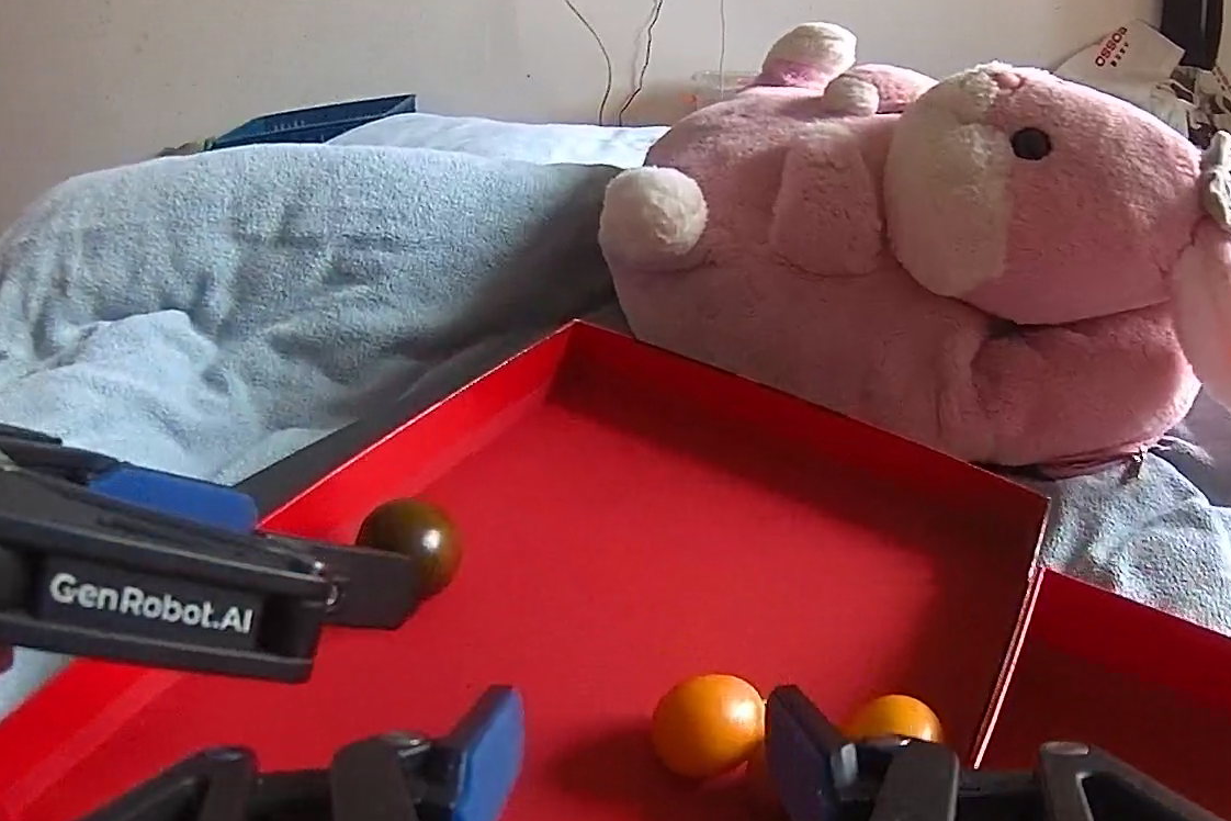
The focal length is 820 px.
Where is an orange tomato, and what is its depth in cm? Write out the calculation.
Position in the image: (707, 723)
Edge pixels: (708, 674), (708, 778)
Apparent size = 778 - 674 = 104 px
Real size ≈ 3.1 cm
Distance = focal length · real size / apparent size = 820 · 3.1 / 104 = 24.4 cm
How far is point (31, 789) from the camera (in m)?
0.204
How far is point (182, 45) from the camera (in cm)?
161.8
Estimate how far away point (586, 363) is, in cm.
40.1
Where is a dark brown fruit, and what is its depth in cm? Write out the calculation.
Position in the image: (408, 526)
Edge pixels: (375, 508), (456, 571)
Apparent size = √((456 - 375)² + (571 - 508)²) = 103 px
Real size ≈ 3.7 cm
Distance = focal length · real size / apparent size = 820 · 3.7 / 103 = 29.5 cm
